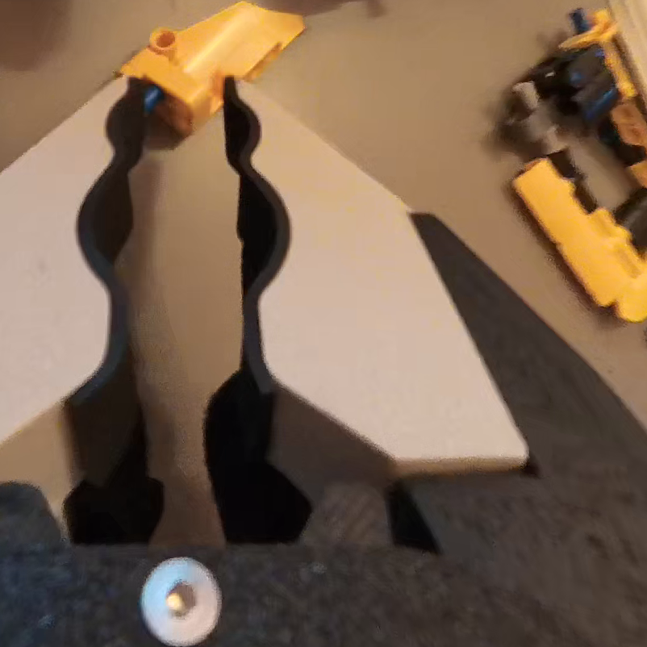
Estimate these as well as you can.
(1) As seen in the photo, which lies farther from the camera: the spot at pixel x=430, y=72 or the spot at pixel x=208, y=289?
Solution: The spot at pixel x=430, y=72
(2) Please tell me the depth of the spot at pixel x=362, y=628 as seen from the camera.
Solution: Roughly 5.7 centimetres
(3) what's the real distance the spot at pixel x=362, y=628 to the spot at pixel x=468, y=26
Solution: Roughly 20.6 centimetres
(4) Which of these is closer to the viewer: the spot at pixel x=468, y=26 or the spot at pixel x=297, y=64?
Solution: The spot at pixel x=297, y=64
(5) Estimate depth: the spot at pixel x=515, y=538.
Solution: Roughly 6.8 centimetres
